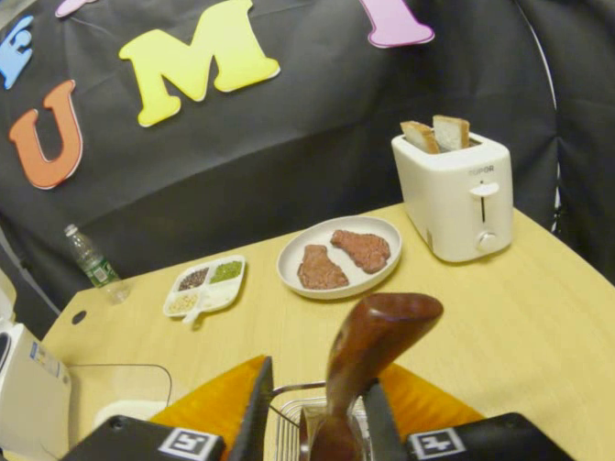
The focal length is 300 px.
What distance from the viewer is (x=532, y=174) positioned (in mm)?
669

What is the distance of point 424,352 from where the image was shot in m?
0.27

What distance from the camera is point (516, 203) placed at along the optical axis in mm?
709

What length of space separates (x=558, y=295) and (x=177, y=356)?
52.8 centimetres

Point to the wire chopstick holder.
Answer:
[284,444]

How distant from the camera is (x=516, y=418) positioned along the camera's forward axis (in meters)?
0.06

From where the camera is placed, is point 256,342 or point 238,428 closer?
point 238,428

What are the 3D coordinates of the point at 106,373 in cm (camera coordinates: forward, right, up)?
(35.2, -34.3, -26.6)

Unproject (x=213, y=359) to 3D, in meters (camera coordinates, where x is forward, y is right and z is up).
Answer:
(0.345, -0.128, -0.194)

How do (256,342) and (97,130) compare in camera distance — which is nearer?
(256,342)

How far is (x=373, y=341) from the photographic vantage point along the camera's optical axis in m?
0.08

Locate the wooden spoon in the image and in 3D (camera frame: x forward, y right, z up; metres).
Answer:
(357, 385), at (0.101, 0.020, -0.070)

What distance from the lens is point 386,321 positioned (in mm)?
79

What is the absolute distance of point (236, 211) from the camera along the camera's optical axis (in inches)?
26.41

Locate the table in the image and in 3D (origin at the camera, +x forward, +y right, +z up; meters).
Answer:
(550, 347), at (0.201, 0.253, -0.134)

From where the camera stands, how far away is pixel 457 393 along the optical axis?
208 millimetres

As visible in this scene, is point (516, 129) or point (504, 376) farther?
point (516, 129)

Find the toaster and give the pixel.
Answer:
(456, 192)

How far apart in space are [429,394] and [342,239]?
1.368 feet

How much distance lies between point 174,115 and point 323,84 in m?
0.35

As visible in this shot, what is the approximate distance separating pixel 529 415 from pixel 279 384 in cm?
26.6
